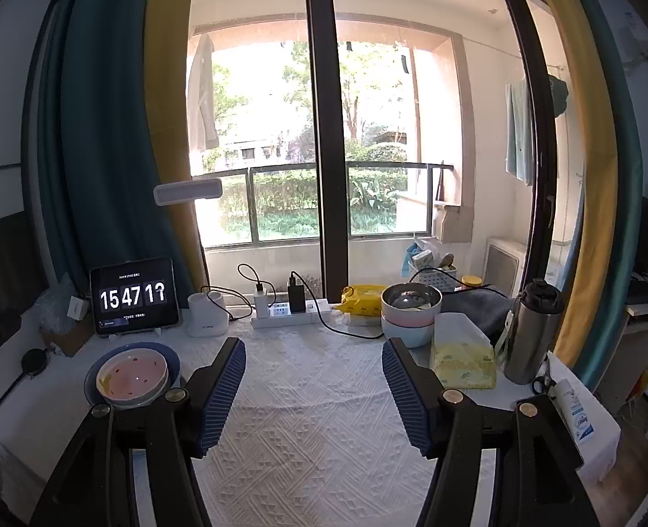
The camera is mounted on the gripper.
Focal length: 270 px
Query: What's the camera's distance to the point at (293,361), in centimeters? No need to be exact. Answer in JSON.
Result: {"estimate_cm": 50}
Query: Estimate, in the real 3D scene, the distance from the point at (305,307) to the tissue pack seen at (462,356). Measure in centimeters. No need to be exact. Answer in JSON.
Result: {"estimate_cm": 37}
